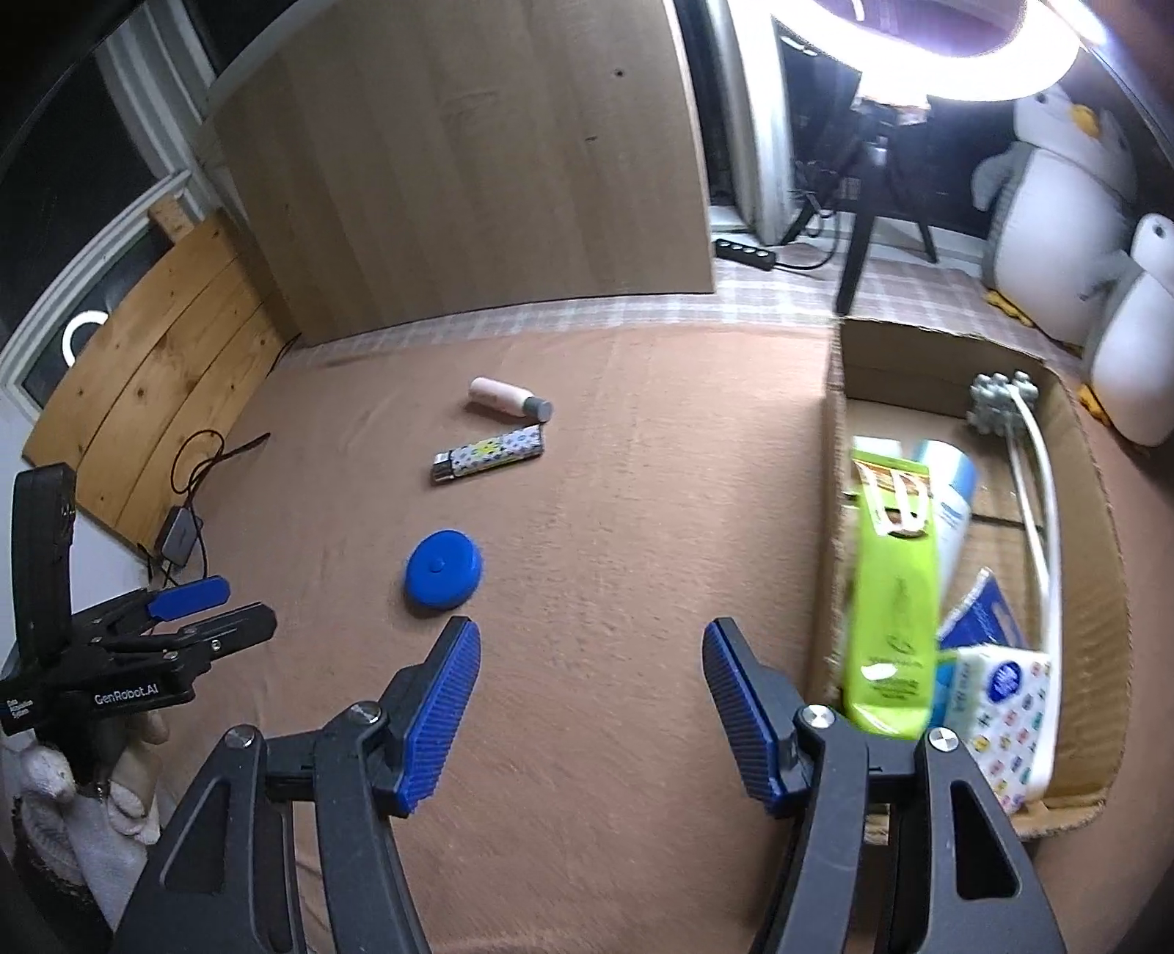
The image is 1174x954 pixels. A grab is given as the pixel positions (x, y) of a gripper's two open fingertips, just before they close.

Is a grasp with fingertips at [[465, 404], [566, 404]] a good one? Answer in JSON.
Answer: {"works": true}

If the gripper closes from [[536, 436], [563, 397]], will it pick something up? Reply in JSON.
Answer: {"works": false, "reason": "blocked"}

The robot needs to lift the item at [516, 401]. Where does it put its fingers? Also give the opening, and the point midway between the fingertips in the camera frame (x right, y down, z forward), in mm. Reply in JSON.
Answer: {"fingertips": [[496, 432], [526, 382]], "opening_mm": 51, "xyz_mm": [-58, -78, 334]}

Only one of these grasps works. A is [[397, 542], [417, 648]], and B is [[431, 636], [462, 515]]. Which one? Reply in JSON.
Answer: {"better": "B", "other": "slips"}

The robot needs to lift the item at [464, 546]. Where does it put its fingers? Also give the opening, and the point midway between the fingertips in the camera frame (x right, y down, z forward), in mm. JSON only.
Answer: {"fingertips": [[412, 618], [481, 529]], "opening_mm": 72, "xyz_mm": [-89, 40, 272]}

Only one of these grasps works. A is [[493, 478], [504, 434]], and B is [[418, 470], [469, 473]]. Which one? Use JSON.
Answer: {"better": "A", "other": "finger_hits_object"}

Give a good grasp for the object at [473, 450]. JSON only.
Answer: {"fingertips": [[483, 487], [490, 432]]}

